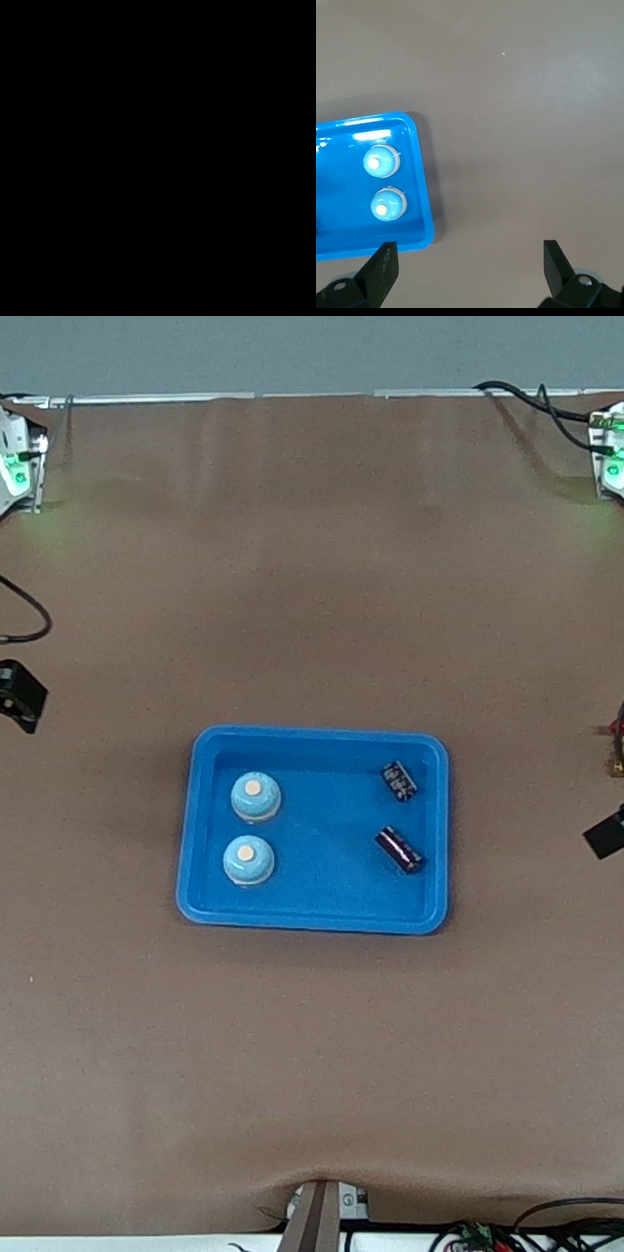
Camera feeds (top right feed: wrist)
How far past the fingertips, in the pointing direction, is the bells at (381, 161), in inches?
Around 11.3 inches.
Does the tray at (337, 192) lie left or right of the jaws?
Left.
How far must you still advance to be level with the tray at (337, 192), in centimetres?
Around 33.3 centimetres.
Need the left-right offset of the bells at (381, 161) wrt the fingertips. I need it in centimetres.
17.6 centimetres left.
